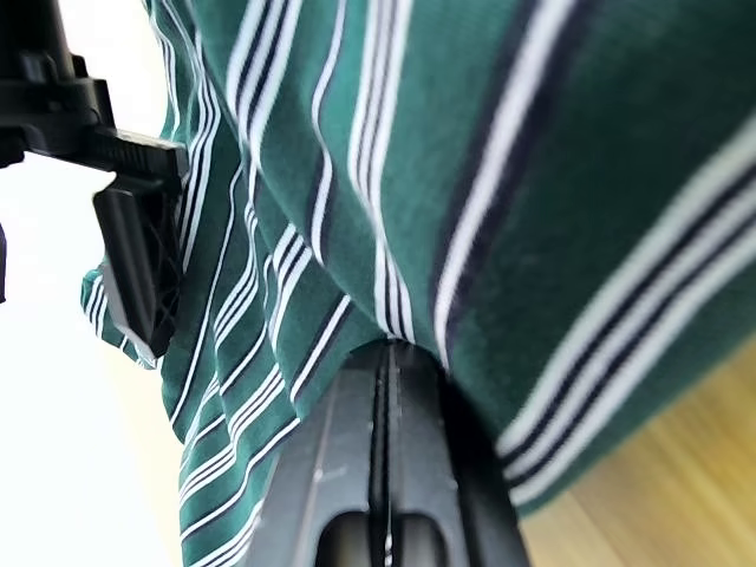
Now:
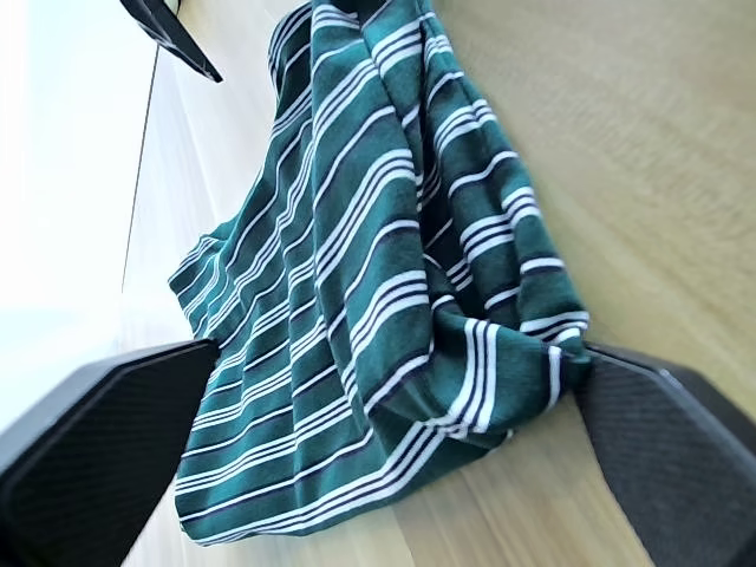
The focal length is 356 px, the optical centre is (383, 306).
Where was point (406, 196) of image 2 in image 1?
moved
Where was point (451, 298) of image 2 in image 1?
moved
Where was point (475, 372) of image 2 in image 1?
moved
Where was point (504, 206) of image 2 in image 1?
moved
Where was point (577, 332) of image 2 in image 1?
moved
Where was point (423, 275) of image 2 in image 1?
moved
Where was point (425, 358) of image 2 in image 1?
moved
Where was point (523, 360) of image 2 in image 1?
moved
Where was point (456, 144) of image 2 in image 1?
moved
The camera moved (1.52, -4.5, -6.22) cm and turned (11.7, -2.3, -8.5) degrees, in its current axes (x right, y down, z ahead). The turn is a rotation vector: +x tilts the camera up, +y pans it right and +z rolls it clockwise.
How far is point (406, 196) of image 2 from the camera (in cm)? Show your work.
Same point in image 1: it moved, so can't triangulate
Depth ~ 9.2 cm
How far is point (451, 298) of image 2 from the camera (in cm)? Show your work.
Same point in image 1: it moved, so can't triangulate
Depth ~ 9.0 cm
